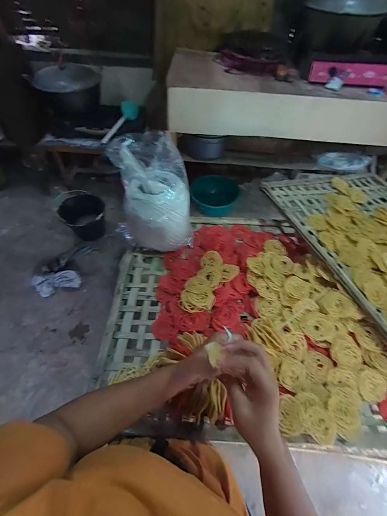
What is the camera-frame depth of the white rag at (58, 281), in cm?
161.9
